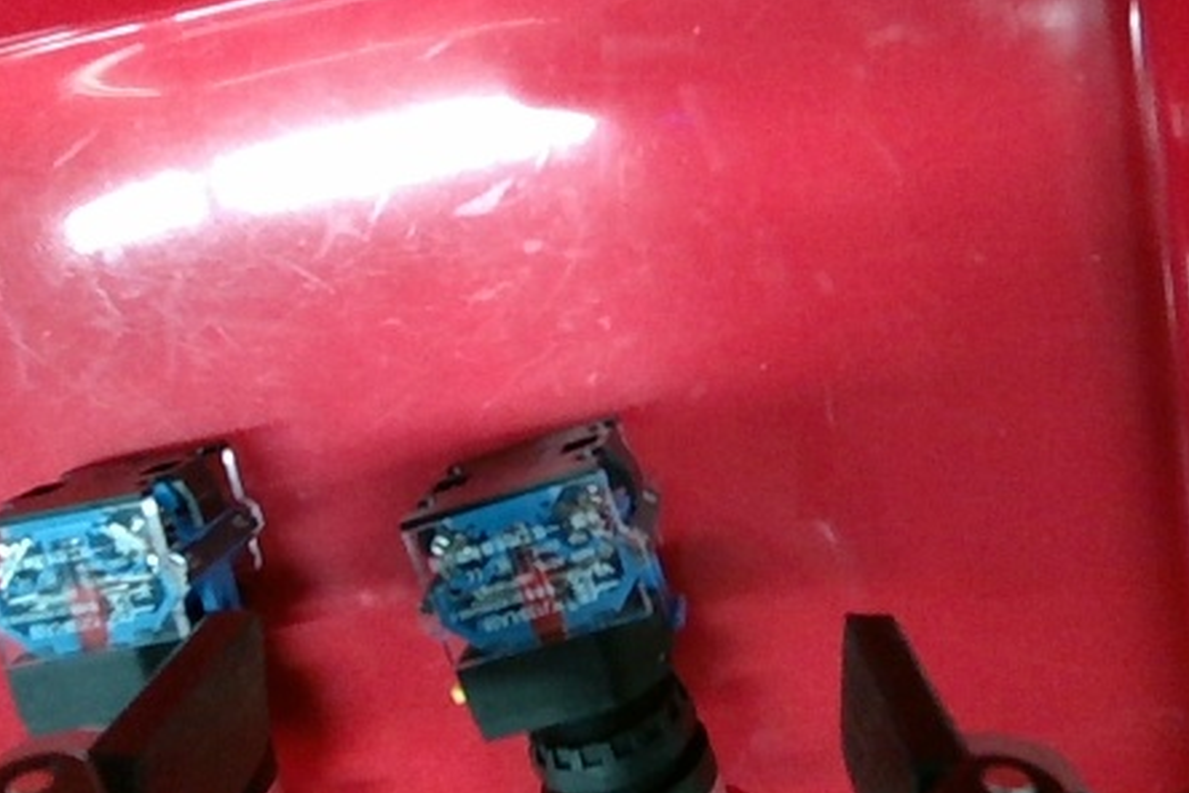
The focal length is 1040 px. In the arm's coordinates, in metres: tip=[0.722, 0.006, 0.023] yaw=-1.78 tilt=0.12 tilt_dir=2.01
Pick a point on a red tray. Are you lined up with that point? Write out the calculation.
Red tray: pixel (844, 62)
Where the gripper would land: (553, 682)
Offset right in the image ≈ 0.046 m
Offset up in the image ≈ 0.097 m
Image right, in the arm's axes = (cos(yaw), sin(yaw)) = (cos(-1.78), sin(-1.78)) = (-0.208, -0.978)
Image up, in the arm's axes = (-sin(yaw), cos(yaw)) = (0.978, -0.208)
Move = offset right × image right + offset up × image up = 0.046 × (-0.208, -0.978) + 0.097 × (0.978, -0.208) = (0.085, -0.065) m
Goal = tip + move = (0.722, 0.006) + (0.085, -0.065) = (0.807, -0.059) m
Distance to move = √(0.085² + (-0.065)²) = 0.107 m
Lined up (within 0.02 m)? 0.107 ≥ 0.02, so no
